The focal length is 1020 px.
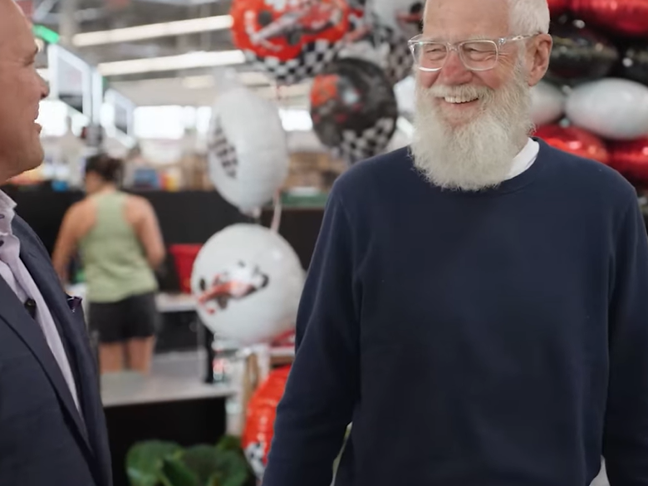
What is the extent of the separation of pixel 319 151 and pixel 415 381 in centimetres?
1474

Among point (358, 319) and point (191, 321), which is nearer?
point (358, 319)

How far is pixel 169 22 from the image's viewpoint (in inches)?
688

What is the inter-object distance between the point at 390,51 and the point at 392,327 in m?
2.15

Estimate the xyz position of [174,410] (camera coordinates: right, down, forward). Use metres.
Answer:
(-0.59, 0.67, 4.07)

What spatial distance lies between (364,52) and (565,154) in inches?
76.4

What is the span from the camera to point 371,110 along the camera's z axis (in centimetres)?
331

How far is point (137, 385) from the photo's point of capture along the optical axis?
4.39 m

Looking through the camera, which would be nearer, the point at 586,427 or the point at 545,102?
the point at 586,427

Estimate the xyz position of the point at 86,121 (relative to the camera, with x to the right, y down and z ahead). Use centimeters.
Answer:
(-236, -121, 1025)

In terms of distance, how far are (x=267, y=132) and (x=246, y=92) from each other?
19 cm

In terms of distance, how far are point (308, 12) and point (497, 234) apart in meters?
1.83

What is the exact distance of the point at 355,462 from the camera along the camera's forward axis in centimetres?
164

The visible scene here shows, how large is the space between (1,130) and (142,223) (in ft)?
13.8

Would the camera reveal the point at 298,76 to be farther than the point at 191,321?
No

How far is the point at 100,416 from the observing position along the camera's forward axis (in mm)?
1353

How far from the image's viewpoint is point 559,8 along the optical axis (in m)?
3.24

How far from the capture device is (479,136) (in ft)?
5.17

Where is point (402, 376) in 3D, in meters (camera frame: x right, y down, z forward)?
(0.12, 0.21, 1.57)

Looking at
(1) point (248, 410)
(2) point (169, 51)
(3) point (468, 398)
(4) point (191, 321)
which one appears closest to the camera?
(3) point (468, 398)

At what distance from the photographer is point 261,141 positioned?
3.29m

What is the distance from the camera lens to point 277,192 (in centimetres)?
346

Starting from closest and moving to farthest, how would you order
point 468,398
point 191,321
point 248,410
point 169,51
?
1. point 468,398
2. point 248,410
3. point 191,321
4. point 169,51
